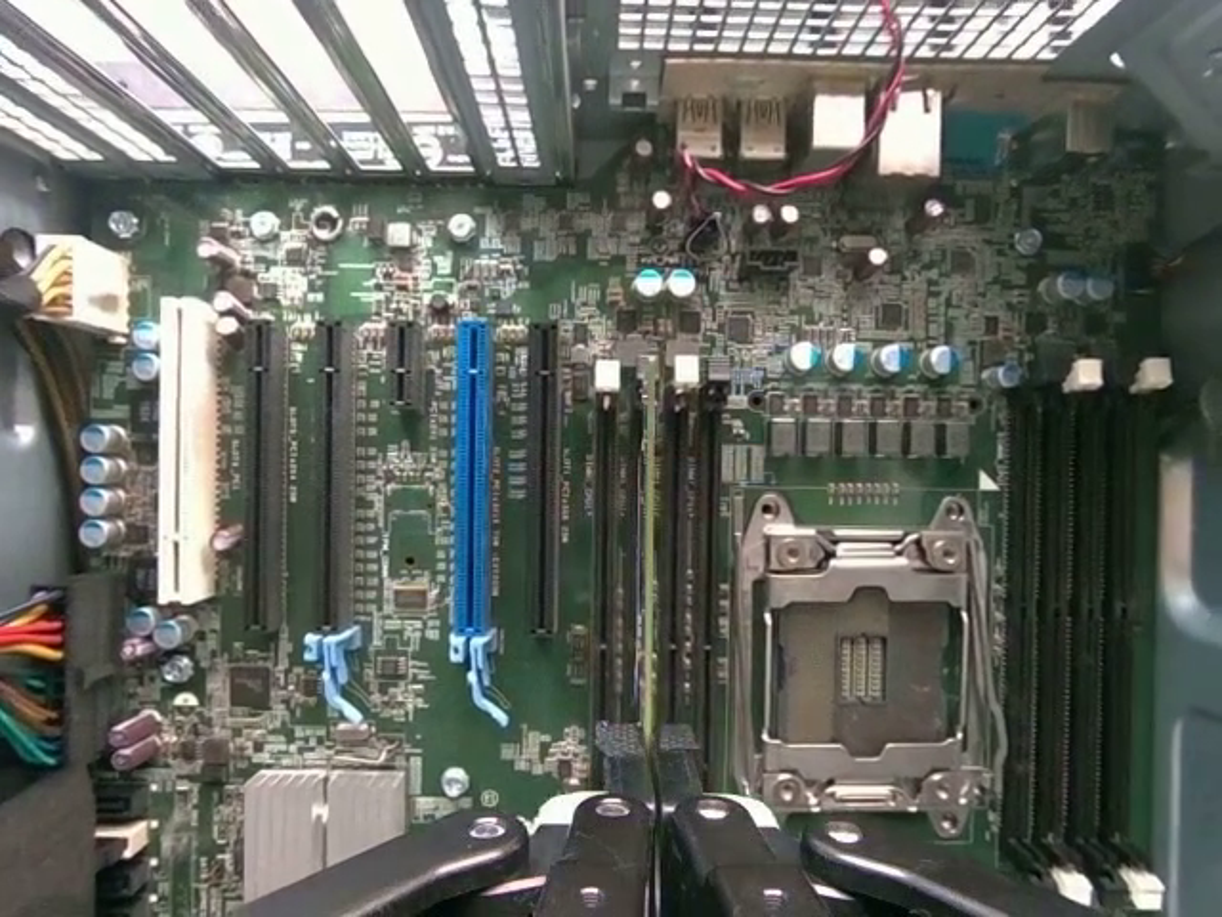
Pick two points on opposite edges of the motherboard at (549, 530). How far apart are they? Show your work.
Physical span ≈ 31.7 cm
Edges: (88, 537), (1152, 522)
Apparent span = √((1152 - 88)² + (537 - 522)²) = 1064 px
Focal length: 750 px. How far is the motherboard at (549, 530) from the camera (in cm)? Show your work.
Distance from the camera = focal length × physical span / apparent span = 750 × 31.7 / 1064 = 22.3 cm
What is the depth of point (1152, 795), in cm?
22.6
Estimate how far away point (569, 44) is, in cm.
17.5
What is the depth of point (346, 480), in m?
0.22
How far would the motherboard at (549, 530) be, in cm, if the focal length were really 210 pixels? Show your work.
Distance from the camera = focal length × physical span / apparent span = 210 × 31.7 / 1064 = 6.3 cm
